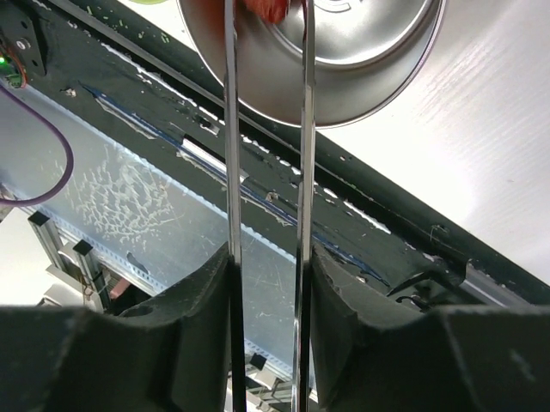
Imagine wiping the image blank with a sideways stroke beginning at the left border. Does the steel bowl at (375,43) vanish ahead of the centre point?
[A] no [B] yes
[A] no
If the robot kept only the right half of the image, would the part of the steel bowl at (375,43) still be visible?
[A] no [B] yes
[B] yes
